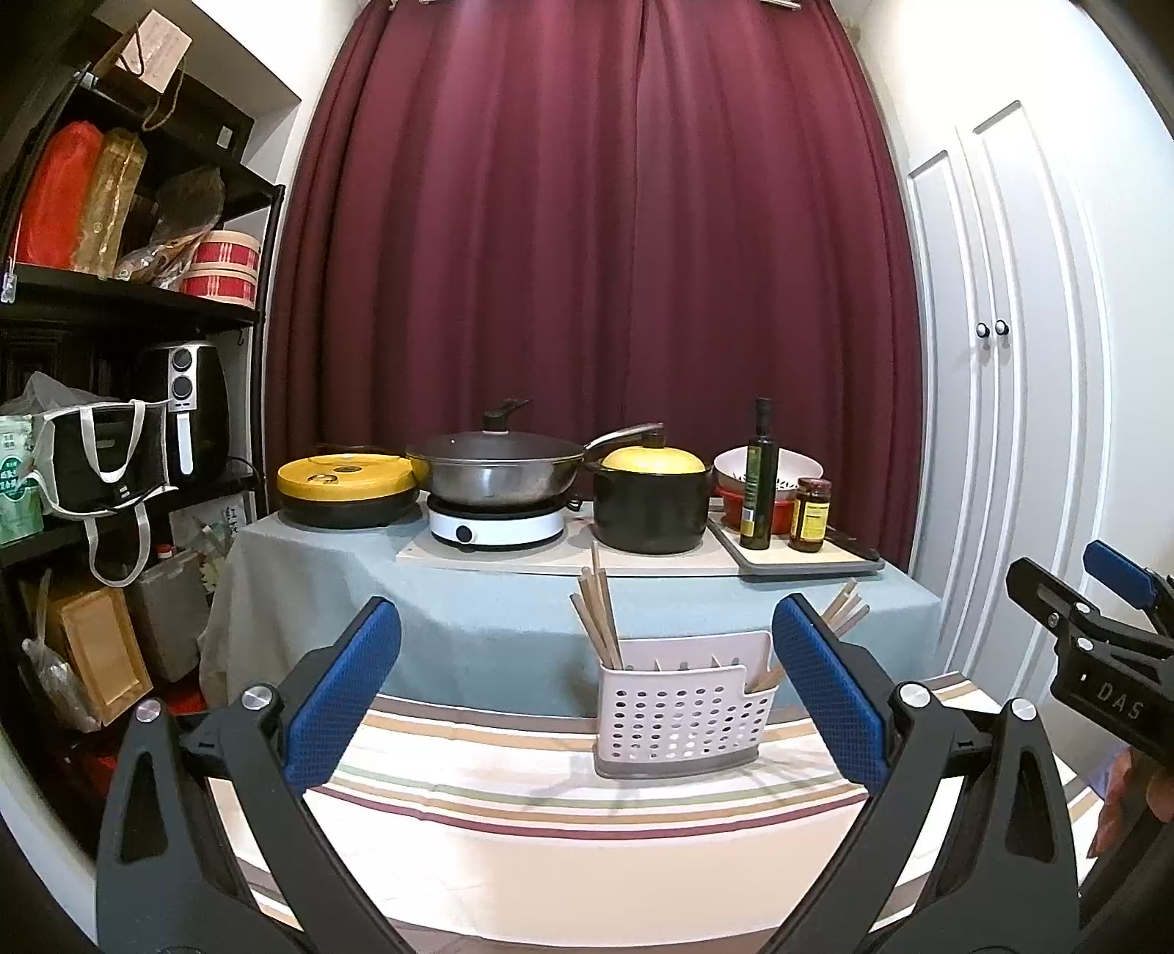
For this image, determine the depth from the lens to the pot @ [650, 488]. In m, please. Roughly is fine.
0.76 metres
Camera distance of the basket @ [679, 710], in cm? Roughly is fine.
39 centimetres
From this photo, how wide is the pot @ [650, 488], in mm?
208 millimetres
